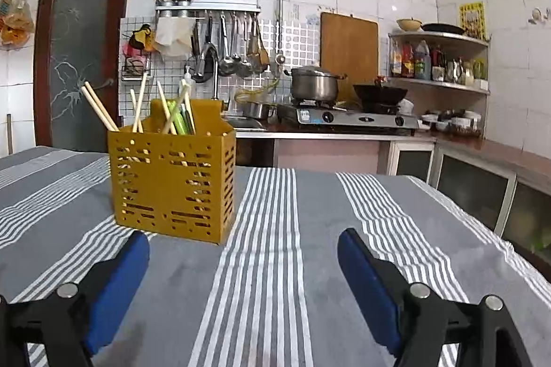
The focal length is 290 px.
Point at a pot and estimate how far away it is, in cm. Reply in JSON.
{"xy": [312, 83], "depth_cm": 132.8}
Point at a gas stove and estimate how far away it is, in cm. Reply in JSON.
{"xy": [341, 119], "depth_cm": 125.5}
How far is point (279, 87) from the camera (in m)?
1.671
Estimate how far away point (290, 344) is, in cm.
18.3
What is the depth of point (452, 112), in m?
1.609
